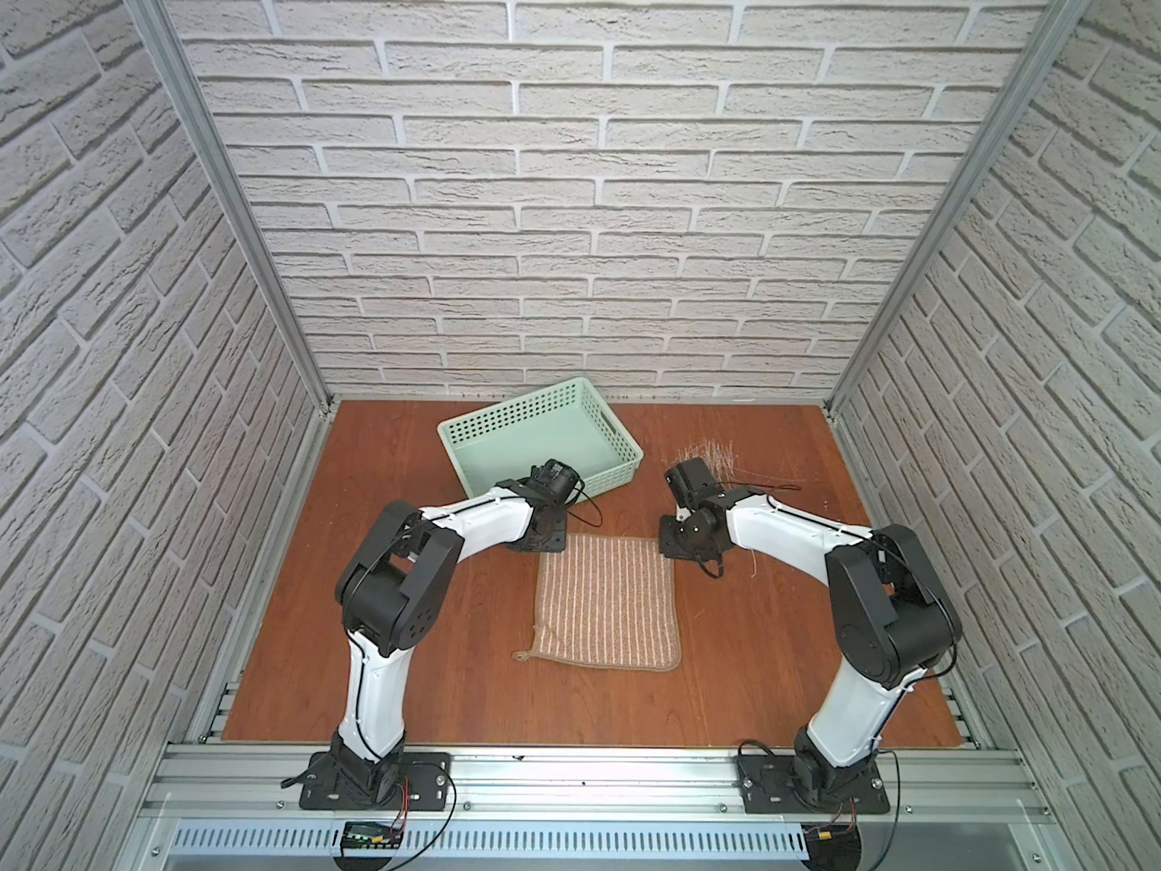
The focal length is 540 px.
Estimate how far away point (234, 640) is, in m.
0.93
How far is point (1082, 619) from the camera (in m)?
0.69
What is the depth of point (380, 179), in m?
0.89
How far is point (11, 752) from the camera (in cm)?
55.3
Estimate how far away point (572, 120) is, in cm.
81.7
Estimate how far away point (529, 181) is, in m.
0.89
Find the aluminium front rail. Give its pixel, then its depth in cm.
(612, 818), 74.2 cm
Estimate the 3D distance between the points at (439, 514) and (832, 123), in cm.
82.8
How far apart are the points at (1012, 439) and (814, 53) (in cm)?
62.2
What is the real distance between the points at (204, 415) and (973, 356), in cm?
122.6
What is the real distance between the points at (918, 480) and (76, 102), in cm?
135.3
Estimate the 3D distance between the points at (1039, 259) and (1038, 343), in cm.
11.7
